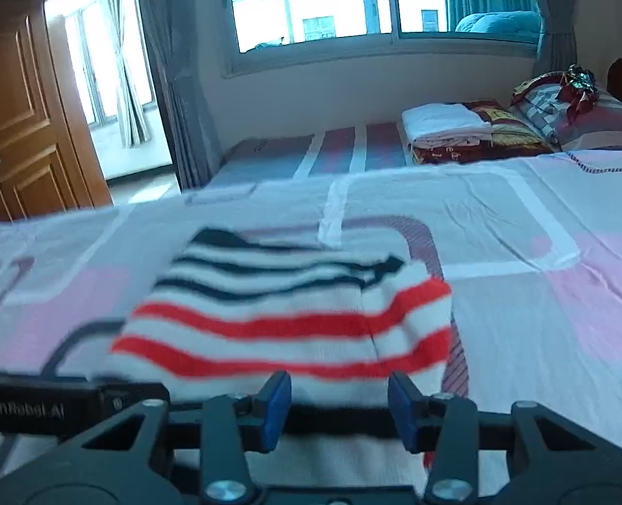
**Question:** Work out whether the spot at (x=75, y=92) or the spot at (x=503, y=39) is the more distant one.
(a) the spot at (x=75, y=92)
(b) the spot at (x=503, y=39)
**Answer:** a

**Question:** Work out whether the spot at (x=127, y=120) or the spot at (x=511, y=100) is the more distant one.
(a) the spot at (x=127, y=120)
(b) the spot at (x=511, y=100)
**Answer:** a

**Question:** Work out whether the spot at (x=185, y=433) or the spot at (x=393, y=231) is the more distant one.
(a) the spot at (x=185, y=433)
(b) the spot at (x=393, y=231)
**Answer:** b

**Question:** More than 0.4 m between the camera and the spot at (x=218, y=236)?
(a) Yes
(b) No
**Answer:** b

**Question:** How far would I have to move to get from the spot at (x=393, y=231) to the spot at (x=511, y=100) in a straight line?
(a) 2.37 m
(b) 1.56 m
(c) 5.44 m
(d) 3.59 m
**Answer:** b

